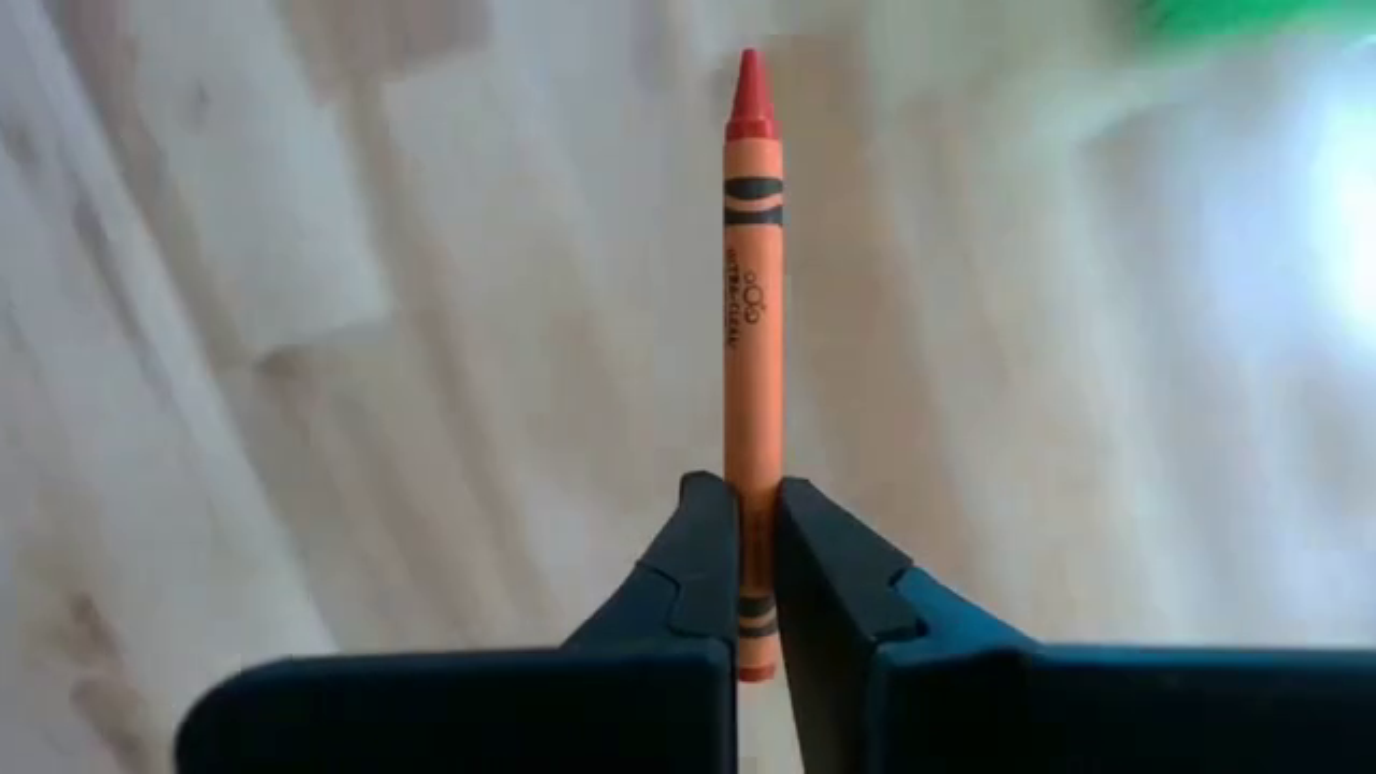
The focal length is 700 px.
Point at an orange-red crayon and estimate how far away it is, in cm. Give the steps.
Pixel: (753, 185)
Opposite edges: (754, 50), (754, 680)
Apparent span = 680 − 50 = 630 px
Physical span ≈ 8.9 cm
Depth = focal length × physical span ÷ apparent span = 700 × 8.9 ÷ 630 = 9.9 cm
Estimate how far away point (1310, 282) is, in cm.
19.0
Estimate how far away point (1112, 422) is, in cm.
18.7
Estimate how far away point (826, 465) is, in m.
0.178
